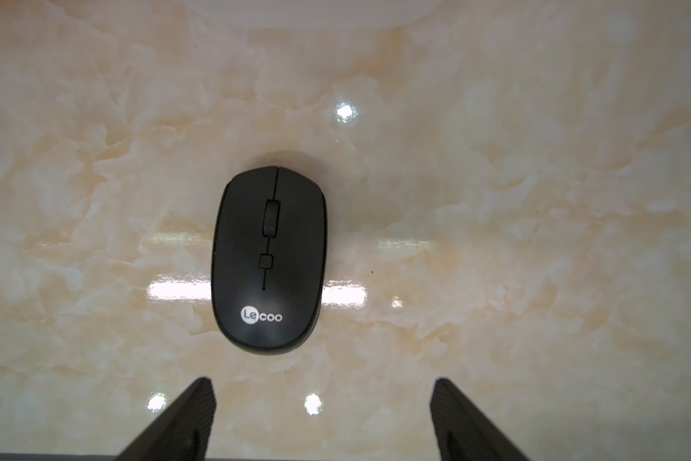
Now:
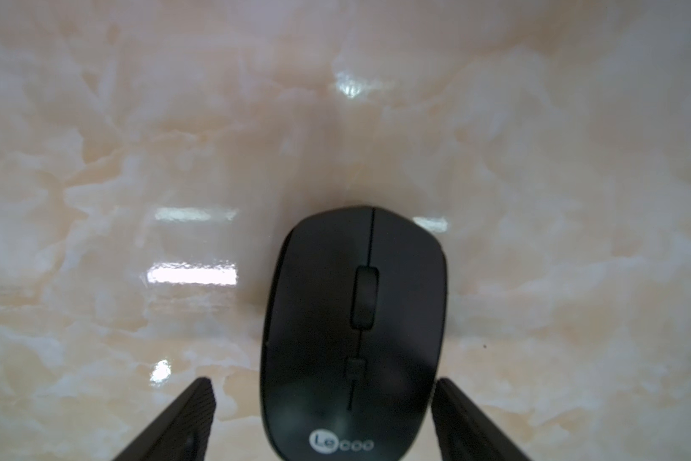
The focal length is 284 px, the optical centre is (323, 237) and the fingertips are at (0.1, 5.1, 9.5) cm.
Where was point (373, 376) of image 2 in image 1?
[277, 267]
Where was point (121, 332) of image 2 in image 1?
[122, 263]
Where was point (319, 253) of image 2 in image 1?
[244, 193]
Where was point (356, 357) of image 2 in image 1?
[266, 254]
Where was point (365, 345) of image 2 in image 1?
[272, 247]
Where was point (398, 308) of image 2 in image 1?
[294, 226]
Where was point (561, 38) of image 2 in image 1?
[384, 68]
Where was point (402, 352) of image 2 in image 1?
[297, 253]
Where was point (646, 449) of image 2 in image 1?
[507, 360]
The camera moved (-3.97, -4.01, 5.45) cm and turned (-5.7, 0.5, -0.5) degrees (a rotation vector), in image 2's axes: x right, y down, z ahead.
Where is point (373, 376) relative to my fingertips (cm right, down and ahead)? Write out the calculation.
Same point in image 1: (277, 267)
Lens distortion: small
Corrected for the turn = (277, 267) rotated by (5.7, -0.5, 0.5) degrees = (275, 238)
Disparity in y = 238 − 376 = -138 px
Pixels from centre = 238 − 237 = 1 px
Depth = (focal length × move down − pixels from centre × move ahead) / disparity = (284 × (-4.01) − 1 × 5.45) / (-138) = (-1138.84 − 5.45) / (-138) = -1144.29 / (-138) = 8.3 cm
Right of the camera ≈ 1.5 cm
Down from the camera ≈ 3.8 cm
From the fingertips = (right, down, depth) − fingertips = (1.5, 3.8, 8.3) − (0.1, 5.1, 9.5) = (1.4, -1.3, -1.2) cm
Is that point where the fingertips would close? maybe
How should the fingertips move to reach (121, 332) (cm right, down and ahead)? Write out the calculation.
Same point in image 1: (122, 263)
Lens distortion: small
Corrected for the turn = (122, 263) rotated by (5.7, -0.5, 0.5) degrees = (119, 233)
Disparity in y = 233 − 332 = -99 px
Pixels from centre = 233 − 237 = -4 px
Depth = (focal length × move down − pixels from centre × move ahead) / disparity = (284 × (-4.01) − (-4) × 5.45) / (-99) = (-1138.84 − (-21.8)) / (-99) = -1117.04 / (-99) = 11.3 cm
Right of the camera ≈ -8.1 cm
Down from the camera ≈ 3.5 cm
From the fingertips = (right, down, depth) − fingertips = (-8.1, 3.5, 11.3) − (0.1, 5.1, 9.5) = (-8.2, -1.6, 1.8) cm
Is that point where the fingertips would close? no
